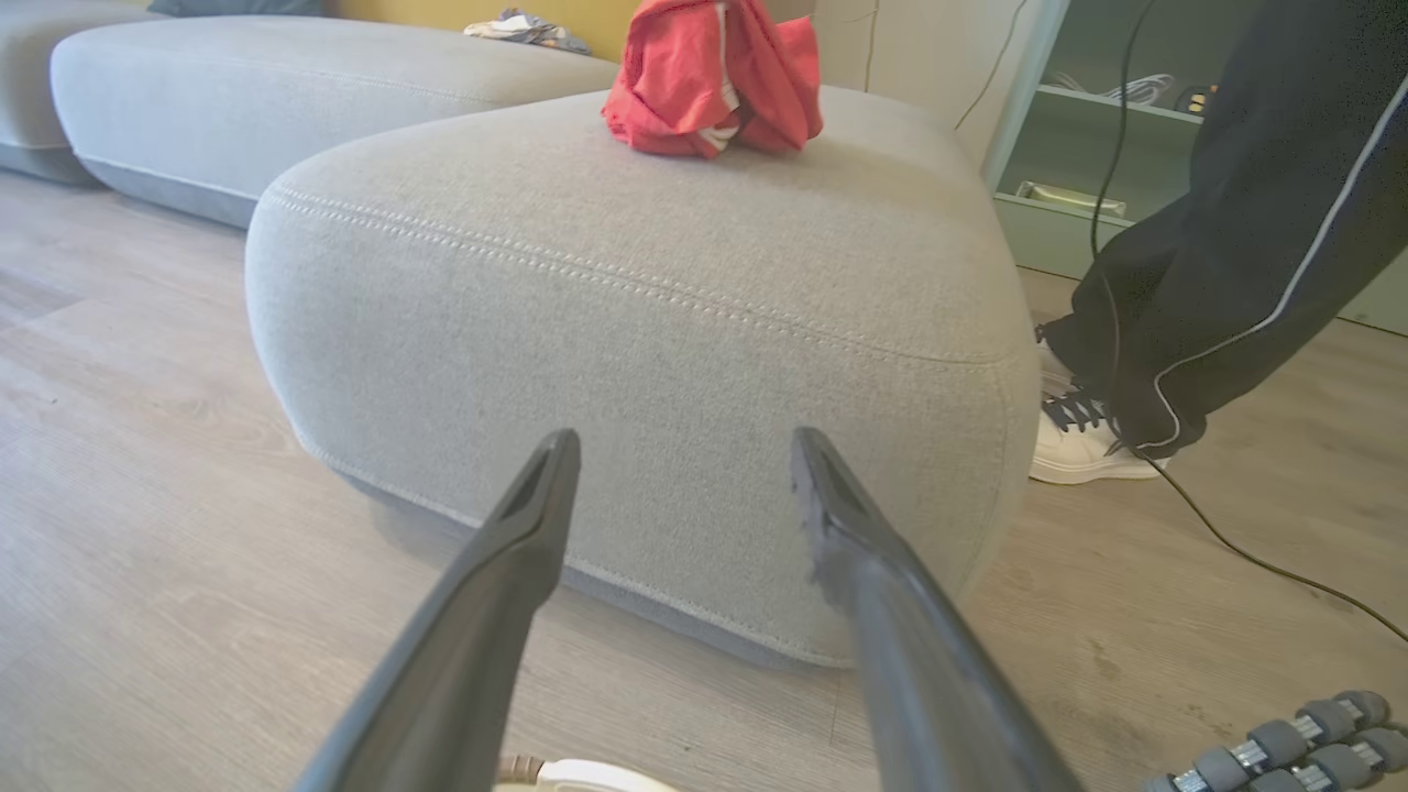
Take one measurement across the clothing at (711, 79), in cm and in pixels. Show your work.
Real size ≈ 14.1 cm
Opposite edges: (616, 79), (820, 79)
Apparent size = 820 - 616 = 204 px
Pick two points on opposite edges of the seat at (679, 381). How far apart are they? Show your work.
Real size ≈ 54.2 cm
Opposite edges: (274, 391), (1040, 373)
Apparent size = sqrt((1040 - 274)^2 + (391 - 373)^2) = 766 px
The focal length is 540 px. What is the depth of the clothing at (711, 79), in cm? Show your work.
Depth = focal length * real size / apparent size = 540 * 14.1 / 204 = 37.3 cm
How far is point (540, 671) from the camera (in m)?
0.44
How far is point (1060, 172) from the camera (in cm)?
139.7
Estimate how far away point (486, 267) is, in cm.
31.3
